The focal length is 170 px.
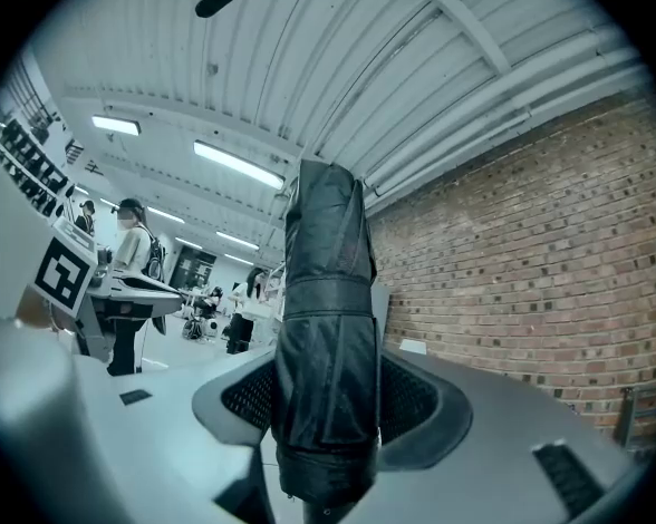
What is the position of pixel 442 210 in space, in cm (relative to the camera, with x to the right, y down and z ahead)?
(92.2, -42.6, 117.5)

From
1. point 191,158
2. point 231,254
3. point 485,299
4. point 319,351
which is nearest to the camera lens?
point 319,351

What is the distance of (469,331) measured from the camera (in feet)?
2.445

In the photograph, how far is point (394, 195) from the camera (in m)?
1.732

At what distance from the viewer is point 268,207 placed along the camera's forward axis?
3014 millimetres

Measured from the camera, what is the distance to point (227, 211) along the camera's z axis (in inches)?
130.22

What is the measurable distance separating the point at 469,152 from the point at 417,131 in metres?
0.523

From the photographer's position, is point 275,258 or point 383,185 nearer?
point 383,185

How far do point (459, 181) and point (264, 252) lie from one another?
4.485 meters

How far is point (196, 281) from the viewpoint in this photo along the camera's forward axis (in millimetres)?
4221

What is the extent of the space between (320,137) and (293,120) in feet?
1.080

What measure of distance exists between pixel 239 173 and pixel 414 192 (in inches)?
95.74

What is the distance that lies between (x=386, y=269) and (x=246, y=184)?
2517 millimetres

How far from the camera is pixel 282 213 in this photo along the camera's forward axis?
3.107 m

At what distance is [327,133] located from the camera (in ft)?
4.977

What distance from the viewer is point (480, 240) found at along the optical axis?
2.780 feet

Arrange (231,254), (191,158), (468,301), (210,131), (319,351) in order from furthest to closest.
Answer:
1. (231,254)
2. (191,158)
3. (210,131)
4. (468,301)
5. (319,351)

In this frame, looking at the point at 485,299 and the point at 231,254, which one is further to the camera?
the point at 231,254

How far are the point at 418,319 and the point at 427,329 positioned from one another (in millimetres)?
102

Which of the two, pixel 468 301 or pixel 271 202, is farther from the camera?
pixel 271 202

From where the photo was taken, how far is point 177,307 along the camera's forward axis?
11.485 feet

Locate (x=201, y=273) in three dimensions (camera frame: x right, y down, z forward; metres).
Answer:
(-3.724, 0.325, 4.289)

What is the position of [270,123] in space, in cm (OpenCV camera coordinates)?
(-61.3, -147.5, 145.1)
